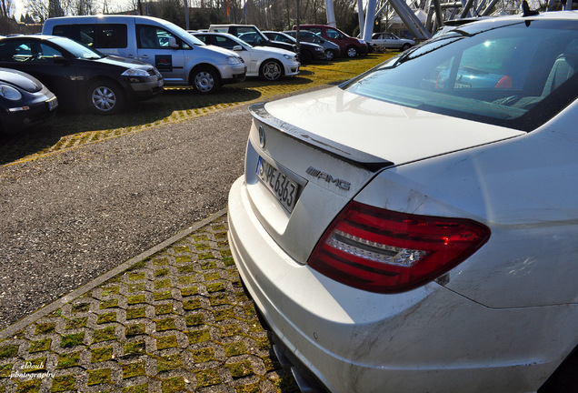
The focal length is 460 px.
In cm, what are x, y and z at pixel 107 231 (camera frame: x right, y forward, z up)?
(-155, 388, -30)

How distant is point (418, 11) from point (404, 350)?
64.2 metres

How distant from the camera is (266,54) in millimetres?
14188

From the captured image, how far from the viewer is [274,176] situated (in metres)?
2.22

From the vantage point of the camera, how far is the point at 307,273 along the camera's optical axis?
175cm

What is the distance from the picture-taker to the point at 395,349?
149 cm

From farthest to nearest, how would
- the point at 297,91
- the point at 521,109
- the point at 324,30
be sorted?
the point at 324,30 → the point at 297,91 → the point at 521,109

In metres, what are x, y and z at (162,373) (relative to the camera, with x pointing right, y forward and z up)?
(-0.65, 2.33, -0.90)

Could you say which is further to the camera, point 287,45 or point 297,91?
point 287,45

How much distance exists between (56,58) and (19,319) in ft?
25.4

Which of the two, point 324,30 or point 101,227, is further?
point 324,30

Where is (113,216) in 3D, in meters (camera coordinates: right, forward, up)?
(-1.61, 4.17, -0.19)

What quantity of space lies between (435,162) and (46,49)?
31.9 ft

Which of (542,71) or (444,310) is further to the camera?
(542,71)

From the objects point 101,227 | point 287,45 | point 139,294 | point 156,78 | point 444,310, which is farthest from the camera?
point 287,45

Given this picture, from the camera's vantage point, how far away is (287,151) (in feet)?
6.66

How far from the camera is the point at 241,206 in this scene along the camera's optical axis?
258cm

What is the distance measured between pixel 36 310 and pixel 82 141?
486 cm

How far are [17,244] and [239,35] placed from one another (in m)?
15.3

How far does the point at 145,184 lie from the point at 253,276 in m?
3.33

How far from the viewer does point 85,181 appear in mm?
5145

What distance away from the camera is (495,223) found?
4.79 feet

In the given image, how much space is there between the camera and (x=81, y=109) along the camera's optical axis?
30.4 ft
